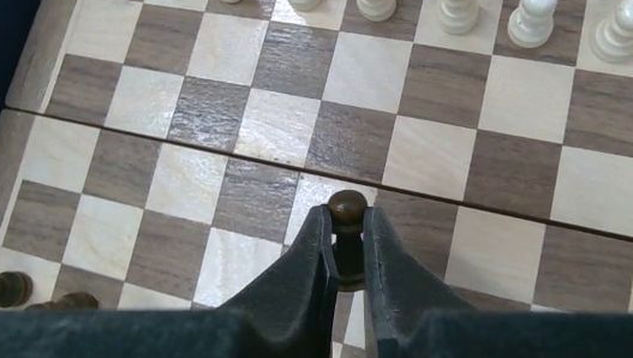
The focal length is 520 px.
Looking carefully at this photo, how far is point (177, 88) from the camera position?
0.732ft

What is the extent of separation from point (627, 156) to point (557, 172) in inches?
0.95

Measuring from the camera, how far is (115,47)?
0.768ft

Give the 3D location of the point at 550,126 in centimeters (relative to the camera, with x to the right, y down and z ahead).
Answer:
(8.5, -1.9, 18.3)

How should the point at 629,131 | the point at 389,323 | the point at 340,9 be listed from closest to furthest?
1. the point at 389,323
2. the point at 629,131
3. the point at 340,9

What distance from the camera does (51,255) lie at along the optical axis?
0.225 metres

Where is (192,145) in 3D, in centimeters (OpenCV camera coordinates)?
(-5.0, -1.4, 21.7)

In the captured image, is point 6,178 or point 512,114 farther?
point 6,178

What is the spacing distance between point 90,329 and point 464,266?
164 mm

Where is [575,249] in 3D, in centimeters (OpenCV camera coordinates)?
(8.9, 2.4, 17.4)

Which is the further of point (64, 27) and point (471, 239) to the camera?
point (64, 27)

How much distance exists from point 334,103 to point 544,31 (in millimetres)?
82

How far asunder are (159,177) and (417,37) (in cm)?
11.8

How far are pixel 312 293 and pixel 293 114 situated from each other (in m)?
0.130

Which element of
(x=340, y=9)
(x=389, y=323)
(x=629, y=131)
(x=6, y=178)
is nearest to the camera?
(x=389, y=323)

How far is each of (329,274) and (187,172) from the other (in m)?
0.130

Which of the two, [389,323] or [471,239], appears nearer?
[389,323]

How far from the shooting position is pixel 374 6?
7.80 inches

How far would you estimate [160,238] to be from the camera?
21.4cm

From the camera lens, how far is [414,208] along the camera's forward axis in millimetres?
190

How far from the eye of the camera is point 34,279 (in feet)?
0.739

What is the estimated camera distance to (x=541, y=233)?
17.8 centimetres

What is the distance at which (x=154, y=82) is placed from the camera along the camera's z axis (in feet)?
0.743
